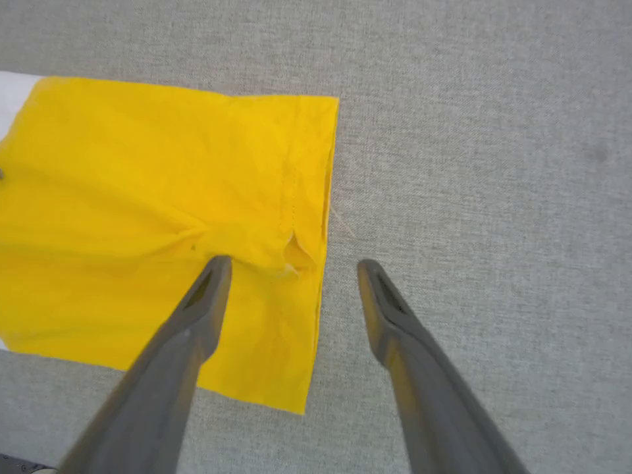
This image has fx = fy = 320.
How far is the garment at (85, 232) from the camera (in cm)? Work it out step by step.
True size ≈ 13.0 cm
Edges: (75, 360), (99, 80)
Size in pixels = sqrt((99 - 75)^2 + (360 - 80)^2) = 281 px
Distance from the camera = focal length * true size / size in pixels = 320 * 13.0 / 281 = 14.8 cm
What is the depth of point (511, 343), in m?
0.139
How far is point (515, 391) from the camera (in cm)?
13.9
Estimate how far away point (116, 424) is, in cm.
5.5
